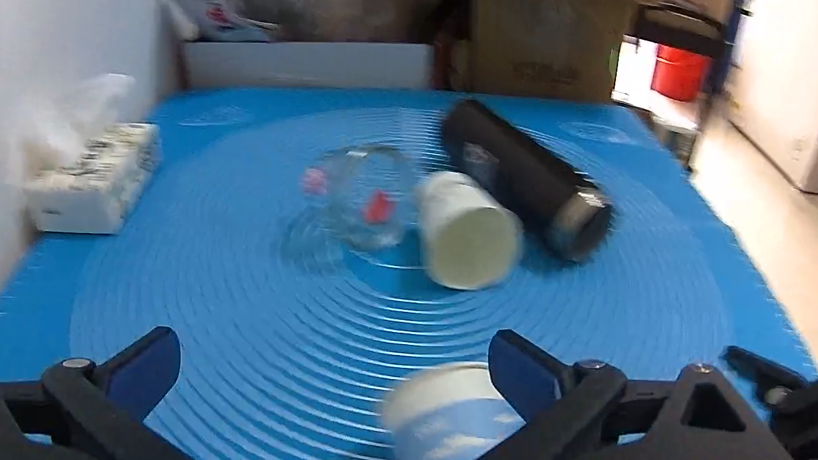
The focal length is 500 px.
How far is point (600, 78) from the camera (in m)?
0.676
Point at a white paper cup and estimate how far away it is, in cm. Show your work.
Pixel: (471, 240)
Opposite edges: (420, 233), (520, 225)
Size in the image = √((520 − 420)² + (233 − 225)²) = 100 px
True size ≈ 7.1 cm
Depth = focal length × true size ÷ size in the image = 500 × 7.1 ÷ 100 = 35.5 cm
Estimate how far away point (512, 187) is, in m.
0.397
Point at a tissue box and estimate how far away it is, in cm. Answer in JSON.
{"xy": [90, 195], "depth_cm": 39.4}
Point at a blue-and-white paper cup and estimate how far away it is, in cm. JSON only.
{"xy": [445, 414], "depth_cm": 20.5}
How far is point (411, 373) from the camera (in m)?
0.297
